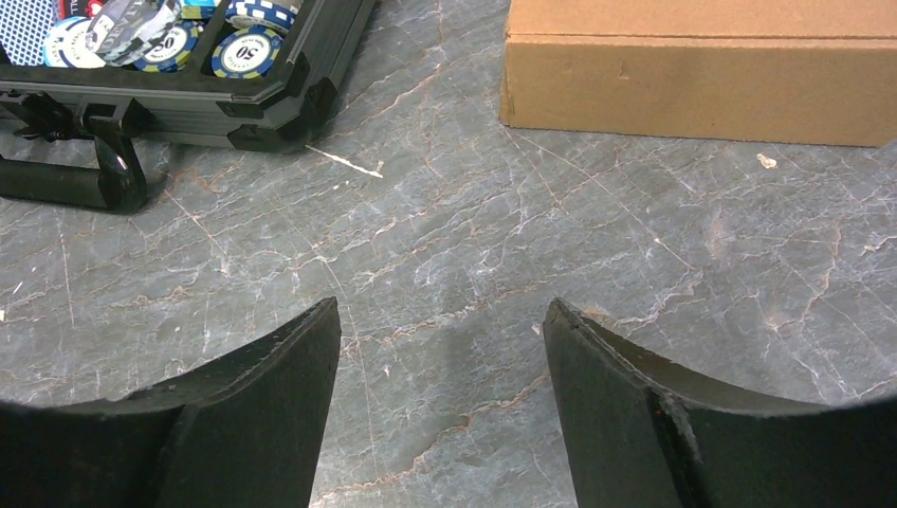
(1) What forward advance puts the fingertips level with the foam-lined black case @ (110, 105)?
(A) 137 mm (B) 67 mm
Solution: (A)
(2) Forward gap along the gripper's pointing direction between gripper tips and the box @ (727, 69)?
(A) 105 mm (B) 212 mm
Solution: (A)
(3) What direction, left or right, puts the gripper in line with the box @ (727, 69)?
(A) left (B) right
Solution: (B)
